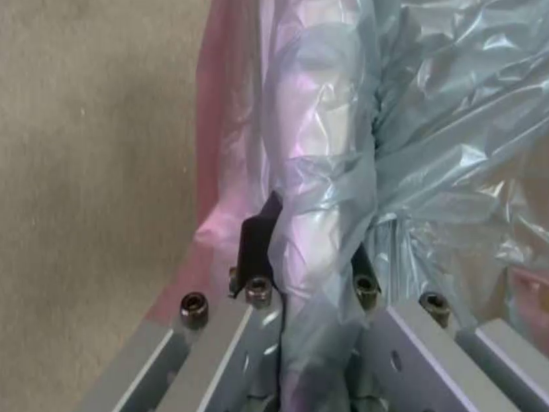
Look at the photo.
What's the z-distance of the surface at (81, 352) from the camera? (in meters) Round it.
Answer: 0.29 meters.
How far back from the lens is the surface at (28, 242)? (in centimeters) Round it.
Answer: 30 centimeters.
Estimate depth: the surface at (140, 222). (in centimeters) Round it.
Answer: 32 centimeters.
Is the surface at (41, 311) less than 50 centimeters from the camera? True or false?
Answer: True.
